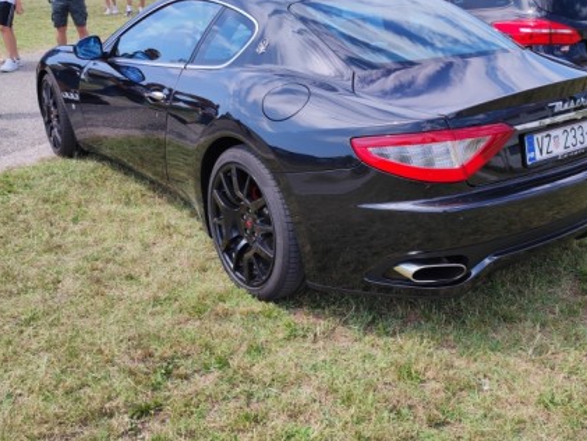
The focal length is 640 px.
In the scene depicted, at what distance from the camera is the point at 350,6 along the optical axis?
10.6ft

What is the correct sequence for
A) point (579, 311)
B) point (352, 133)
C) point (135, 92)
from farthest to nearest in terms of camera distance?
1. point (135, 92)
2. point (579, 311)
3. point (352, 133)

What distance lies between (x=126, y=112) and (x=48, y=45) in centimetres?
901

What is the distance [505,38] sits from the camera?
10.9 ft

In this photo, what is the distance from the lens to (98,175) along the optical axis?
4.83m

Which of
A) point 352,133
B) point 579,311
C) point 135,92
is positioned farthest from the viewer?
point 135,92

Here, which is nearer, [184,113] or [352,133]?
[352,133]

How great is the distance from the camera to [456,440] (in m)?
2.20

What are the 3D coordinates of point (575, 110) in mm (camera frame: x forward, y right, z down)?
(2647, 1220, -473)

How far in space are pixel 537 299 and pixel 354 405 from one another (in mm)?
1158

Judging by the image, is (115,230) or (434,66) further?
(115,230)

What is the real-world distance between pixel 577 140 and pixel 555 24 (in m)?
2.45

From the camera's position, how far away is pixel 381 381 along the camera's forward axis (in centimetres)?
251

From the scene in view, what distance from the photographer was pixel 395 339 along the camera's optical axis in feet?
9.06

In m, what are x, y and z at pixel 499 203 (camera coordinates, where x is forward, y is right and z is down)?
(2.43, 0.80, -0.07)

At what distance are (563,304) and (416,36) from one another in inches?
57.8

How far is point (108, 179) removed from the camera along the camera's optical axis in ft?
15.5

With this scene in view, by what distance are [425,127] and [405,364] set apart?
3.14 feet

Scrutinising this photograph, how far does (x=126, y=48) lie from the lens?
4145 mm

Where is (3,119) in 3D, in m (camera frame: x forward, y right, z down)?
(6.76, -2.95, -1.04)

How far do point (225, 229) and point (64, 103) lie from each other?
2.32 meters

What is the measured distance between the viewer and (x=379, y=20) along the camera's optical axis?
3121 millimetres
